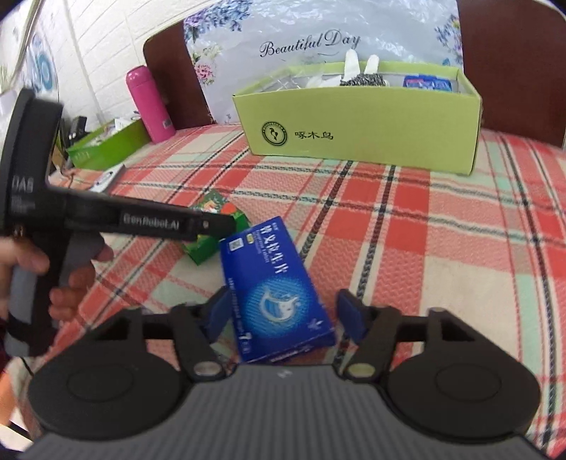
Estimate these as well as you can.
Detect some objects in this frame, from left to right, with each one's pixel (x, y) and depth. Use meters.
green storage box: [116, 148], 0.495 m
pink bottle: [141, 85], 0.455 m
green small box: [200, 250], 0.214 m
blue package: [278, 314], 0.125 m
light green cardboard box: [395, 124], 0.228 m
blue package: [426, 82], 0.210 m

